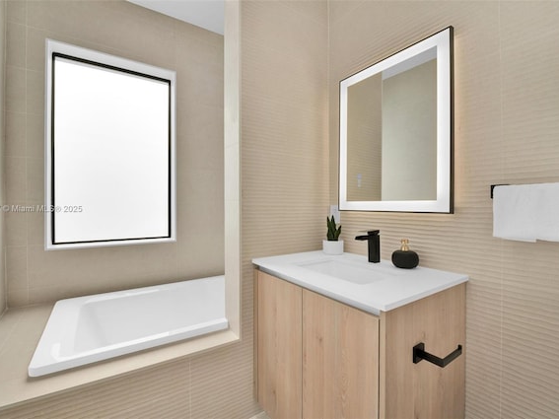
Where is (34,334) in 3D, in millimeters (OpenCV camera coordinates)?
(-1248, 638, 1359)

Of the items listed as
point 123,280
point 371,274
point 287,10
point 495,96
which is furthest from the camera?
point 123,280

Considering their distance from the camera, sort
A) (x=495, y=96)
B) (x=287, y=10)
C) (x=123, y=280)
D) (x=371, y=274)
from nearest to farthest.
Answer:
(x=495, y=96) → (x=371, y=274) → (x=287, y=10) → (x=123, y=280)

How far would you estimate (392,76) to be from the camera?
1.42 m

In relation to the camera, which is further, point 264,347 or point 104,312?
point 104,312

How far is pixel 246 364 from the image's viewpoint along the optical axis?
4.76 feet

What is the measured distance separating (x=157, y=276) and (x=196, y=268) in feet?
1.08

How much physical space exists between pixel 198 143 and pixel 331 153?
123 cm

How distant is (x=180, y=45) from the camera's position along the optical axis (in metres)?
2.30

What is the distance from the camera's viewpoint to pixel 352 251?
1.65 m

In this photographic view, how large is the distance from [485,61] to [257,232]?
124 cm

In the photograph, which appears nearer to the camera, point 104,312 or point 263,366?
point 263,366

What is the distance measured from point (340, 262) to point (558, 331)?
0.82 meters

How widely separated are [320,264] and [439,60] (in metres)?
1.10

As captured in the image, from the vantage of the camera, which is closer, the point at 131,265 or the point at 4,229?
the point at 4,229

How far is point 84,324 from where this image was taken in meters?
1.63

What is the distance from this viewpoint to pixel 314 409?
1.10 metres

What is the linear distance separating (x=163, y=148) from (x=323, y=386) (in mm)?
2105

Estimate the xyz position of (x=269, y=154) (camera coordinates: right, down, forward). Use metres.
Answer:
(-0.06, -0.31, 1.54)

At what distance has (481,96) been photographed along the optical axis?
3.71 feet

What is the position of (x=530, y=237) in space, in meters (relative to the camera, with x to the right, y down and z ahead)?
(0.83, 0.09, 0.94)

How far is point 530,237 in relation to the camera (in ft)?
3.08

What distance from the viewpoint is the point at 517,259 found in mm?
1036
